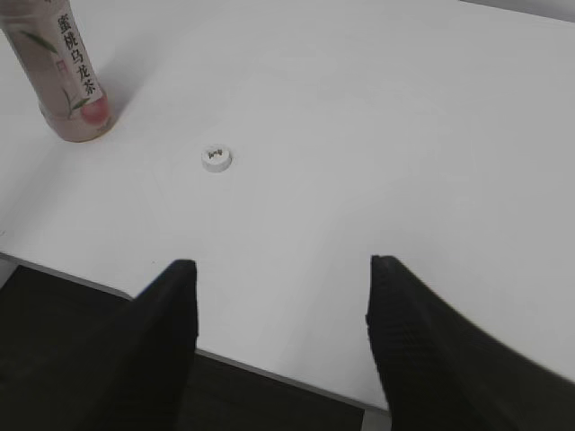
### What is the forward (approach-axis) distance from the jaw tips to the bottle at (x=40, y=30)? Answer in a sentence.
Only counting the approach direction, the bottle at (x=40, y=30) is forward of the fingertip plane by 29.7 centimeters.

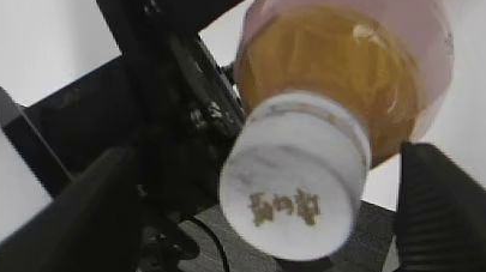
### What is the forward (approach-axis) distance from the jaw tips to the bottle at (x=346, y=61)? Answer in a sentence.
Only counting the approach direction, the bottle at (x=346, y=61) is forward of the fingertip plane by 2.6 centimeters.

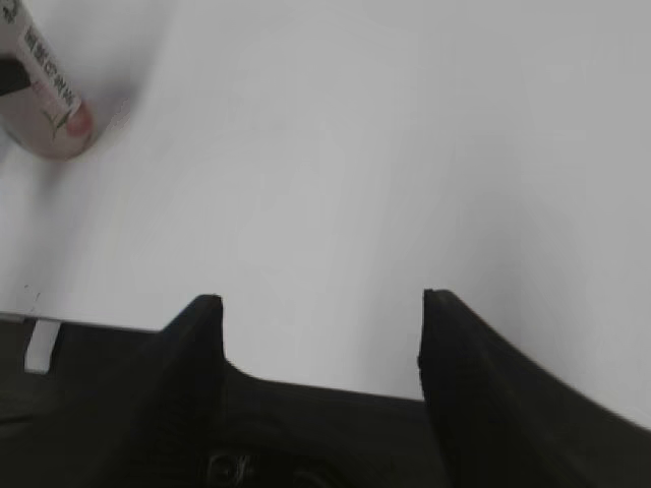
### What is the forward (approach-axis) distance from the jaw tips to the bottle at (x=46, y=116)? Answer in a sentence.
Only counting the approach direction, the bottle at (x=46, y=116) is forward of the fingertip plane by 29.1 centimeters.

